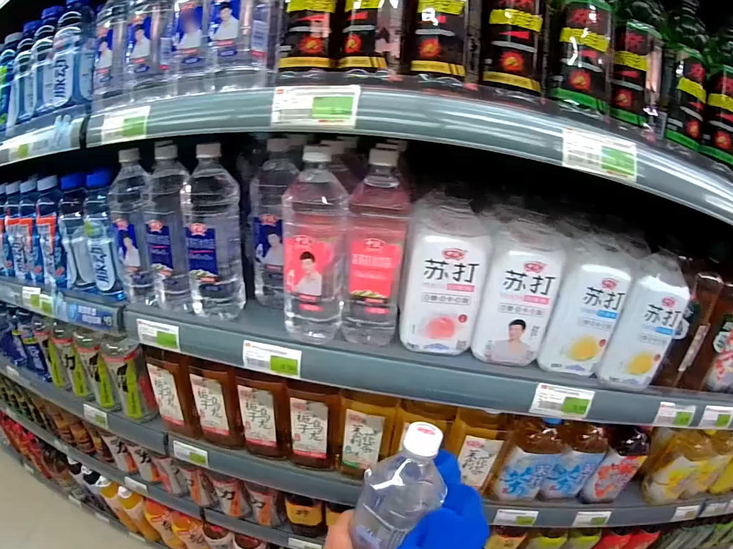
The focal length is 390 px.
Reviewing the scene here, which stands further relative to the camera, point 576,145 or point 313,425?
point 313,425

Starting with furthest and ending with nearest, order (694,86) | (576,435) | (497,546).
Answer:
(497,546), (576,435), (694,86)

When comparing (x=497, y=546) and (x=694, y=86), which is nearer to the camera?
(x=694, y=86)

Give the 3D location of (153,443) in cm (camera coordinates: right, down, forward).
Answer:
(-44.1, 33.4, 64.8)

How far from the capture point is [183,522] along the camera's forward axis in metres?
0.83

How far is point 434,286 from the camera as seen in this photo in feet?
1.40

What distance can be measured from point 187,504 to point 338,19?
104.8cm

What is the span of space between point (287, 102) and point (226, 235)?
200 millimetres

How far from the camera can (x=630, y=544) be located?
1.970 ft

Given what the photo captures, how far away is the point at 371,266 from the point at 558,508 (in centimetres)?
54.6

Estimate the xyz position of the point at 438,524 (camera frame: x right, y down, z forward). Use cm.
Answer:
(6.0, 20.4, 26.6)

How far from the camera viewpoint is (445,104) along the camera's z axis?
1.071ft

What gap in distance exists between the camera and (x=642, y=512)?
0.51 meters

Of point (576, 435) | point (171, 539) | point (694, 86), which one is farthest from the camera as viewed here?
point (171, 539)

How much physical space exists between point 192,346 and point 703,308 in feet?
2.28

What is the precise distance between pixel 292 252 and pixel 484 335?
0.24m

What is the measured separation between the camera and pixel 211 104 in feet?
1.14

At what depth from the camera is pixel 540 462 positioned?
506 mm

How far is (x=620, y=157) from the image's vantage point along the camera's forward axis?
295 millimetres

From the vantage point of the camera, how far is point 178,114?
355 millimetres

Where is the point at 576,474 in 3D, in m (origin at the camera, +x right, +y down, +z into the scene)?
(0.355, 0.326, 0.512)

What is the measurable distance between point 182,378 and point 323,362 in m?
0.28

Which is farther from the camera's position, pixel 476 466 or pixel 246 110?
pixel 476 466
